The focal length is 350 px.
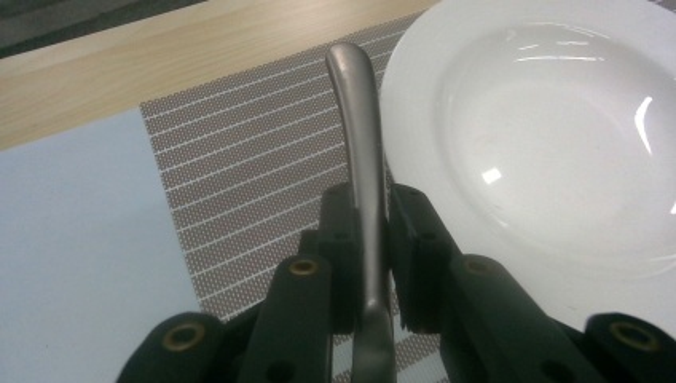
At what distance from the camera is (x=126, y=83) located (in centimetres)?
23.7

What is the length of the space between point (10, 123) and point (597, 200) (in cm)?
36.0

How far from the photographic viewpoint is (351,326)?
81 millimetres

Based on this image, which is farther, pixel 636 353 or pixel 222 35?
pixel 222 35

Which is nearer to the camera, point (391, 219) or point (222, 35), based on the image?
point (391, 219)

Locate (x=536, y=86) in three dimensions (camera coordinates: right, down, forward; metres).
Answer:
(0.122, -0.065, 0.212)

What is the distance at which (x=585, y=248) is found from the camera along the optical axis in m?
0.18

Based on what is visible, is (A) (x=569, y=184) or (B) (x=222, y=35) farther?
(B) (x=222, y=35)

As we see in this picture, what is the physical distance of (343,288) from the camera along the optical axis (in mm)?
78

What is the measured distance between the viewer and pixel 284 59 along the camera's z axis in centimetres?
22.4

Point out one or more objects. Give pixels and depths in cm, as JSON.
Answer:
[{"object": "placemat", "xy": [241, 160], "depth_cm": 19.7}, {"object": "grey metal utensil", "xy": [359, 134], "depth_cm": 10.3}, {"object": "plate", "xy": [544, 134], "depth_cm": 20.2}]

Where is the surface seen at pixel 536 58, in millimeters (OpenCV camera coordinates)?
(122, -82, 211)

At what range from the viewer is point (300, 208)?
0.19m

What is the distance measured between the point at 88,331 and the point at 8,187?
0.09 m

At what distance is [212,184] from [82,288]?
0.08 meters

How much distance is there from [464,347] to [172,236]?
0.16m

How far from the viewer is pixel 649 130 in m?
0.20

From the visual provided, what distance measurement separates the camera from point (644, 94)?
0.20 meters
